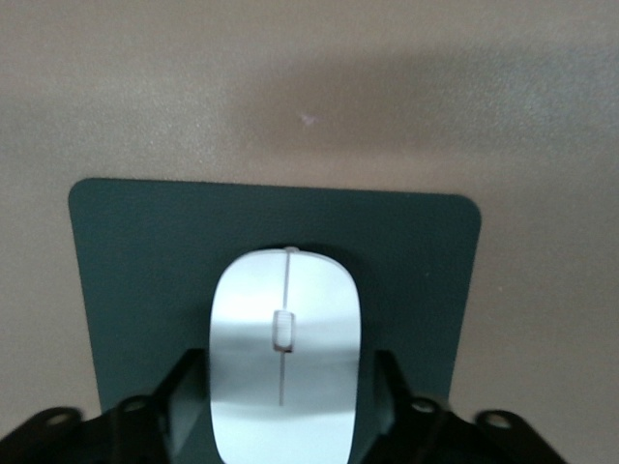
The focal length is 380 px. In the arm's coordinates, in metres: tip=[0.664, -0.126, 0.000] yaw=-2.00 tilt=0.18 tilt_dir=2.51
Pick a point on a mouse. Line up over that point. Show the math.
Mouse: at (285, 338)
Going straight down, the gripper lands at: (289, 377)
Error right in the picture ≈ 0.001 m
Error up in the picture ≈ 0.030 m
Picture right, in the arm's axes = (cos(yaw), sin(yaw)) = (cos(-2.00), sin(-2.00)) = (-0.416, -0.909)
Picture up, in the arm's axes = (-sin(yaw), cos(yaw)) = (0.909, -0.416)
Move = error right × picture right + error up × picture up = 0.001 × (-0.416, -0.909) + 0.030 × (0.909, -0.416) = (0.027, -0.013) m
Goal = tip + move = (0.664, -0.126) + (0.027, -0.013) = (0.691, -0.139) m
Length of the move = √(0.027² + (-0.013)²) = 0.030 m
Already lined up (within 0.02 m)? 0.030 ≥ 0.02, so no
